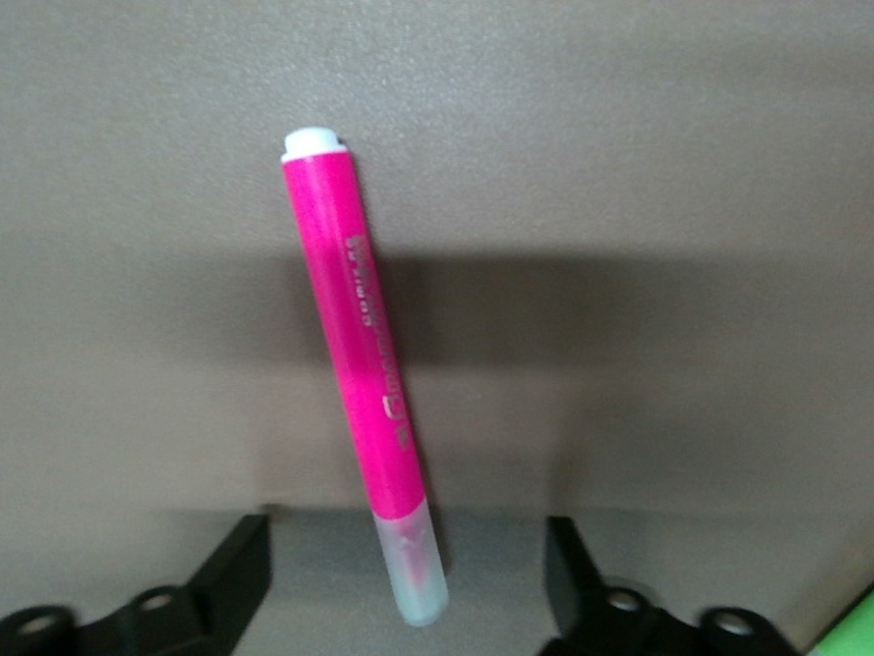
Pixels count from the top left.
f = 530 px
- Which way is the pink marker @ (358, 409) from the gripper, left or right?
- Looks like left.
